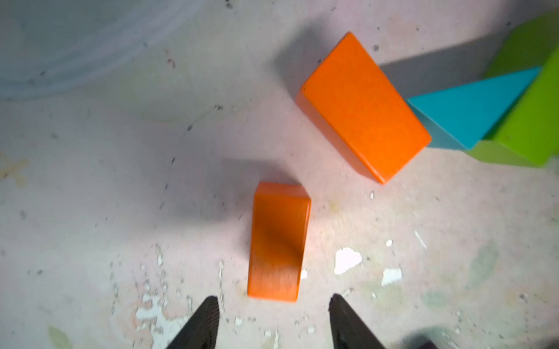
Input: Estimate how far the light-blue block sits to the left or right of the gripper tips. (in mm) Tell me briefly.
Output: Approximately 82 mm right.
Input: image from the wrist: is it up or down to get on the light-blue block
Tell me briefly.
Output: Needs to go up.
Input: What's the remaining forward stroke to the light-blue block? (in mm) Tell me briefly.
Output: 29 mm or so.
